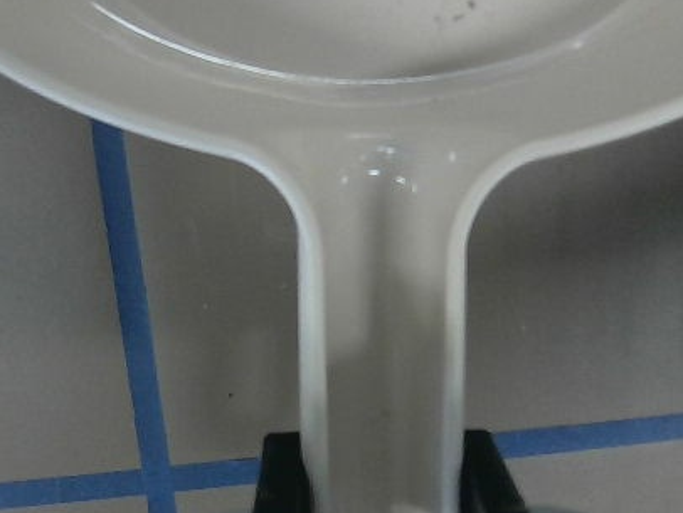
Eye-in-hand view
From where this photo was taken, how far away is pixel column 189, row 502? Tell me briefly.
In this image, the depth of pixel column 189, row 502 is roughly 26.9 centimeters.

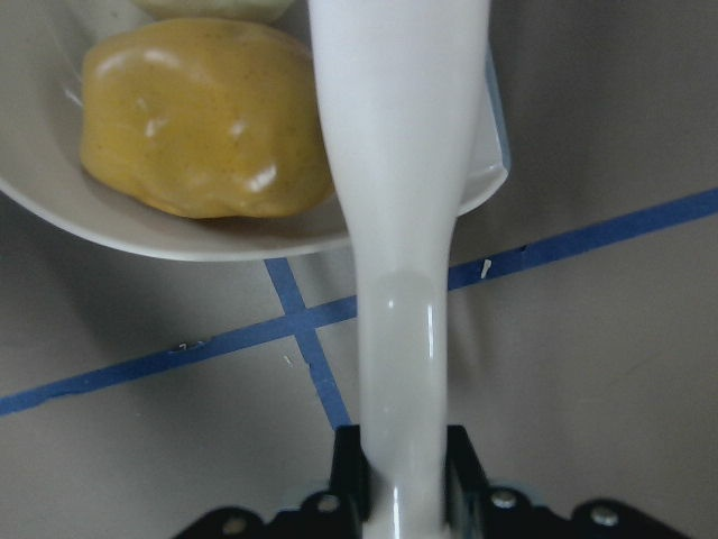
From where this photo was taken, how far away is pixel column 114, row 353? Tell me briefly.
In this image, the depth of pixel column 114, row 353 is roughly 24.3 centimeters.

